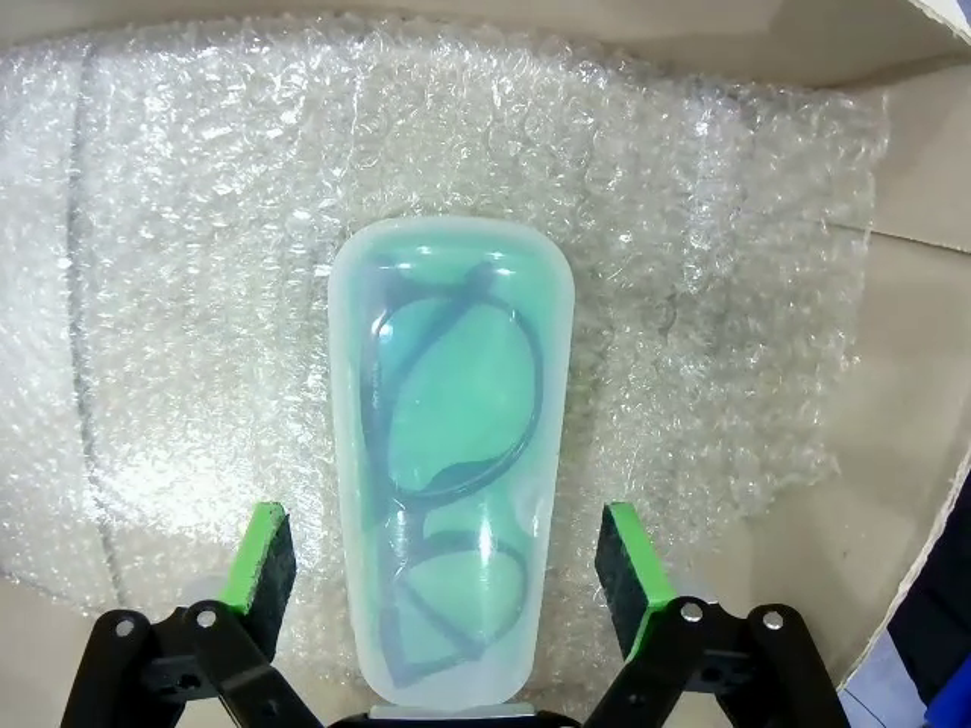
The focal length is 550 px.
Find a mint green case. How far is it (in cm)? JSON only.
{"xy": [449, 307], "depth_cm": 13.5}
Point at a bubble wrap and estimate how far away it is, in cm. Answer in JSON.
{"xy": [190, 167], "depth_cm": 13.7}
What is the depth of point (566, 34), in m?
0.120
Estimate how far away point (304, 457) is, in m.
0.166
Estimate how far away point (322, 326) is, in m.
0.152
